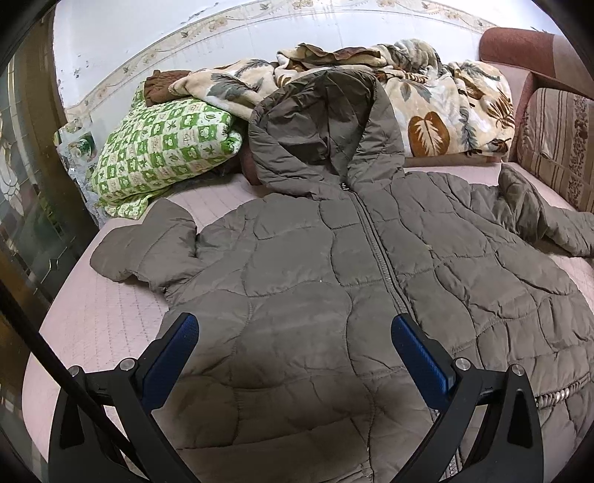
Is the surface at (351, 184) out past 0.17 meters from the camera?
Yes
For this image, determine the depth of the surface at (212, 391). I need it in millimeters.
Roughly 150 millimeters.
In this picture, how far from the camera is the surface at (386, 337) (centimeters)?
I'd estimate 17.0 centimeters.
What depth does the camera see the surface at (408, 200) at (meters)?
Around 0.320 meters.
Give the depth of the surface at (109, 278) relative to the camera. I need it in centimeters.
Close to 34.7 centimeters.
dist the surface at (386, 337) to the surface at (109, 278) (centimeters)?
roughly 48.6 centimeters
